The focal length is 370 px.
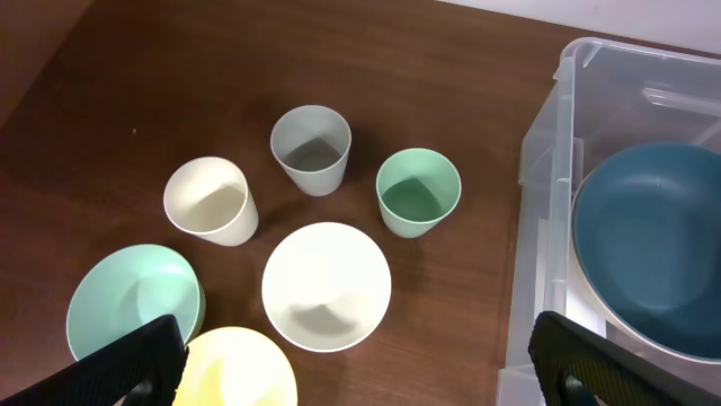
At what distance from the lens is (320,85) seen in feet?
1.589

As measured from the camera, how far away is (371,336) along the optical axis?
0.369 metres

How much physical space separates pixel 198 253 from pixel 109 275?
0.084 m

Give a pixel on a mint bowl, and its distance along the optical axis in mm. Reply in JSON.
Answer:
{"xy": [133, 305], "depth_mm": 376}

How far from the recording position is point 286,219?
0.415m

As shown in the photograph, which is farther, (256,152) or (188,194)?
(256,152)

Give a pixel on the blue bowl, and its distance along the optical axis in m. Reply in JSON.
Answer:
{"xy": [653, 238], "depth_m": 0.397}

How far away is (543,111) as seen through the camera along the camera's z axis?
15.03 inches

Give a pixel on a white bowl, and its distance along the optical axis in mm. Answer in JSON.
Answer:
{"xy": [328, 285], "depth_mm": 385}

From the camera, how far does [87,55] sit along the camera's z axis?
501 mm

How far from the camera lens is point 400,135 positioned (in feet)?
1.497

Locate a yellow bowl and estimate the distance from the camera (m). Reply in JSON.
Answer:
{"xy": [238, 367], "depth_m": 0.354}

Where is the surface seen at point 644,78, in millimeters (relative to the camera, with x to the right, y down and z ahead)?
(270, -120, 344)

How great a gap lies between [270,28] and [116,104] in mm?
230

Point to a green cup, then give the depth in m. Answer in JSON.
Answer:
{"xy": [417, 192], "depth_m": 0.413}

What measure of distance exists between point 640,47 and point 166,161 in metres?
0.512

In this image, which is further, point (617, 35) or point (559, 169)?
point (617, 35)

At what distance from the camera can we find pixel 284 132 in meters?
0.377

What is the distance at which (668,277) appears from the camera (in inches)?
15.08

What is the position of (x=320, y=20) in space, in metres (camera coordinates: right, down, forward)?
(-0.059, -0.264, 0.526)

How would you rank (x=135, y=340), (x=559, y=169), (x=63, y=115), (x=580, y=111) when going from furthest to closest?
1. (x=63, y=115)
2. (x=580, y=111)
3. (x=559, y=169)
4. (x=135, y=340)

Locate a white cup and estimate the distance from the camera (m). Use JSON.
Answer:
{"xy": [208, 201], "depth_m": 0.384}

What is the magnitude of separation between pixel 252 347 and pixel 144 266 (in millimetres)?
146
